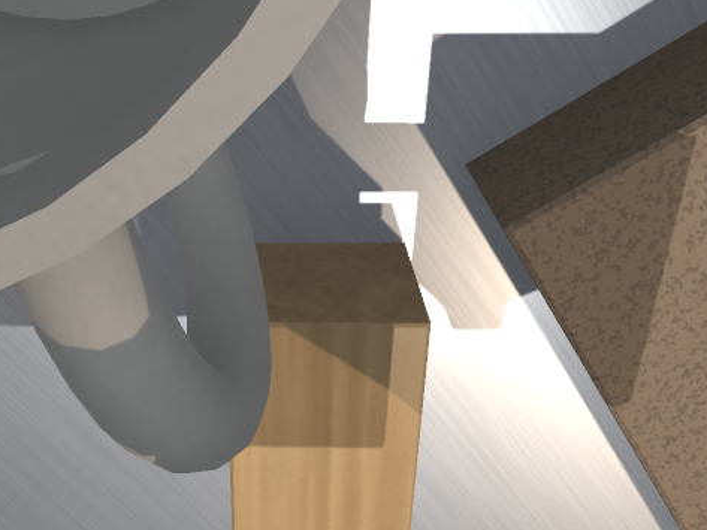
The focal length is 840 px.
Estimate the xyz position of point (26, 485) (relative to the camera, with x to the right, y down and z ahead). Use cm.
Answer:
(-6.6, 4.4, 16.0)

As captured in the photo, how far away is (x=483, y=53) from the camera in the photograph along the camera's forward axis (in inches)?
5.16

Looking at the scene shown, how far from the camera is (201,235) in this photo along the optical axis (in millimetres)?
104

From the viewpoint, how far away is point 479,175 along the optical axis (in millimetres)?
132

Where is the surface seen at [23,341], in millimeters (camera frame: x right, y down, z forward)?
(-60, 14, 146)

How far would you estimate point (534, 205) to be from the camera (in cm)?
11.5

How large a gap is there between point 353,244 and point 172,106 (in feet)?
0.34

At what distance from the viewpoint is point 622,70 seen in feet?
0.44

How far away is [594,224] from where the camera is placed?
0.376ft

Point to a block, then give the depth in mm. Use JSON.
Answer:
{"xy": [334, 420], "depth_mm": 124}

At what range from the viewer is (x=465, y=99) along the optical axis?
0.13 metres

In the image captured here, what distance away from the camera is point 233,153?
134 millimetres
